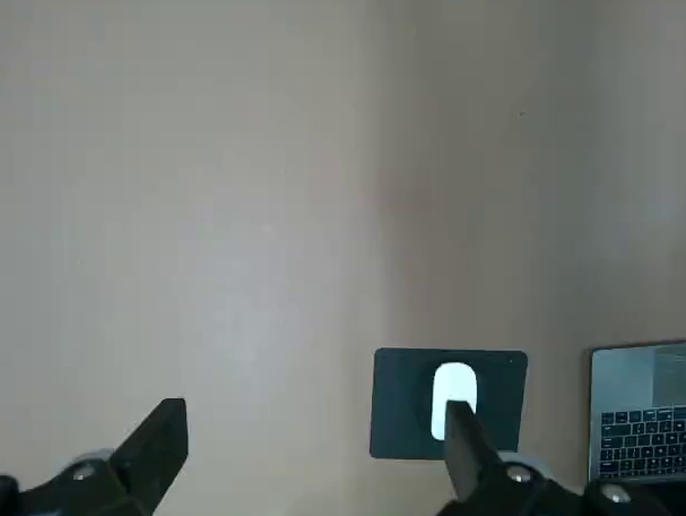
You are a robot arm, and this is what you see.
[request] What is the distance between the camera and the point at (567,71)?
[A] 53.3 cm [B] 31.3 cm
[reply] A
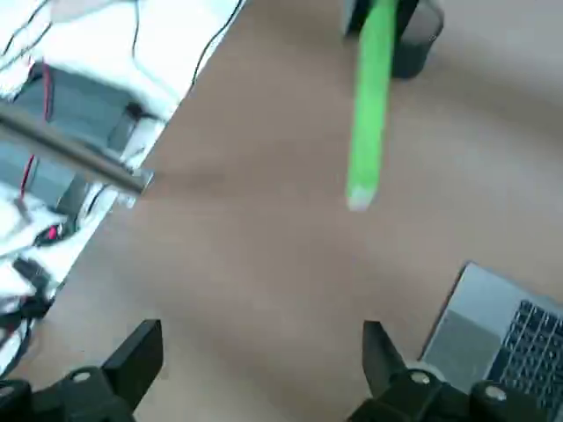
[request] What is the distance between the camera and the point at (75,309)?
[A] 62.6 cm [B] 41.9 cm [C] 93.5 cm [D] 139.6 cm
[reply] A
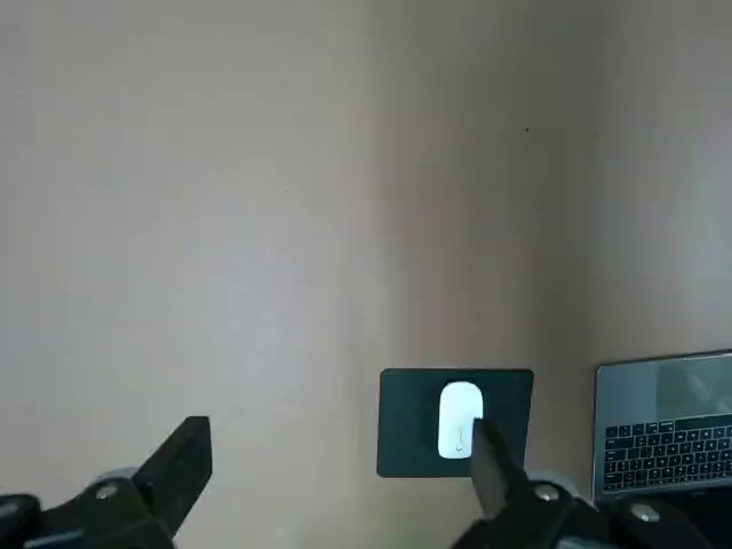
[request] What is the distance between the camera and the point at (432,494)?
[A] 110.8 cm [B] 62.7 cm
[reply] B
